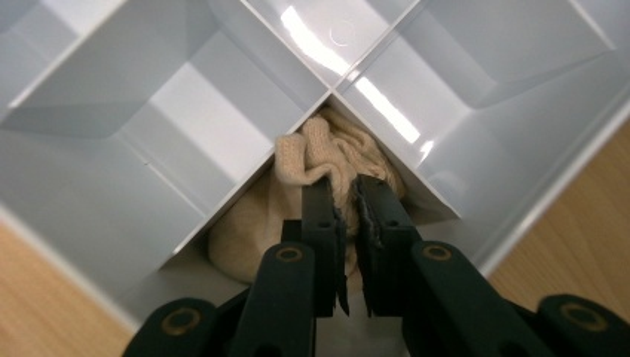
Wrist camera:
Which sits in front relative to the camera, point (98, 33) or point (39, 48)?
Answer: Point (98, 33).
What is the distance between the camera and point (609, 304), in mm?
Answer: 171 millimeters.
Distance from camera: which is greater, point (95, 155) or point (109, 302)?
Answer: Point (95, 155).
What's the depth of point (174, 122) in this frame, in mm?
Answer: 149 millimeters.
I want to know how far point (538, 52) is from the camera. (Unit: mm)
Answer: 131 millimeters.
